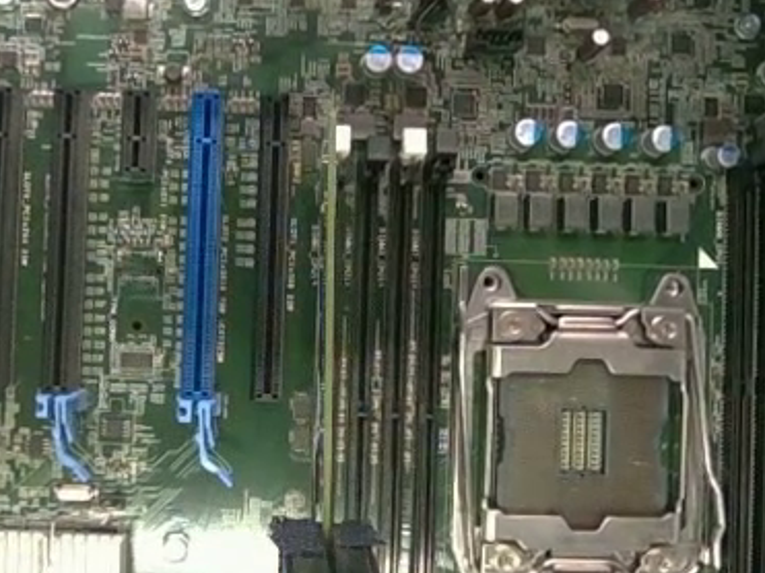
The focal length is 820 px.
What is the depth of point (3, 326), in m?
0.24
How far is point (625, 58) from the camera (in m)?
0.25
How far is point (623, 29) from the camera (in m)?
0.25
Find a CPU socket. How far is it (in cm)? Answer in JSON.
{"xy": [582, 446], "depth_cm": 24.3}
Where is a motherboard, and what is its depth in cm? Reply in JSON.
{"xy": [425, 250], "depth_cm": 24.6}
